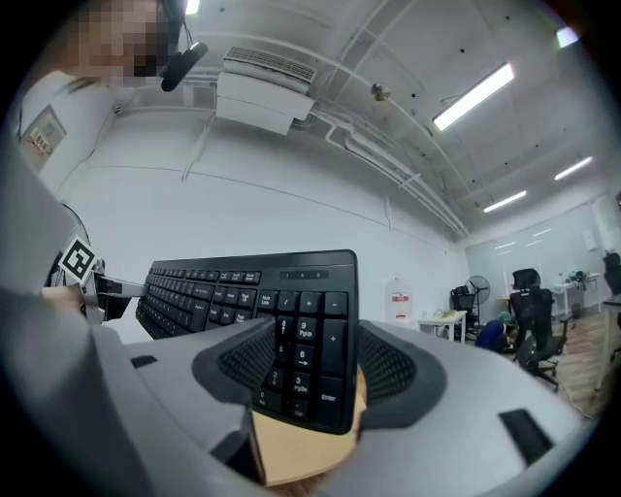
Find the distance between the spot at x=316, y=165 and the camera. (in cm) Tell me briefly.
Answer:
Its depth is about 181 cm.
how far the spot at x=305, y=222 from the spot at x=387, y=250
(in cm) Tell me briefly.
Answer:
Somewhere around 123 cm.
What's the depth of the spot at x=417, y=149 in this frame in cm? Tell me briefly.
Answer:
The camera is 224 cm from the spot at x=417, y=149.
